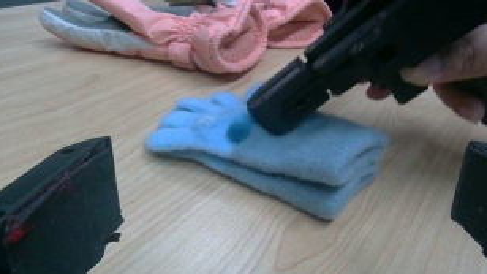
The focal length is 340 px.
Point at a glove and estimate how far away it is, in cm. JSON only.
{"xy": [212, 40], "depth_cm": 27.2}
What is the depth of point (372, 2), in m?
0.179
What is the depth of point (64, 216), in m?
0.068
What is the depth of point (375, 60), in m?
0.155
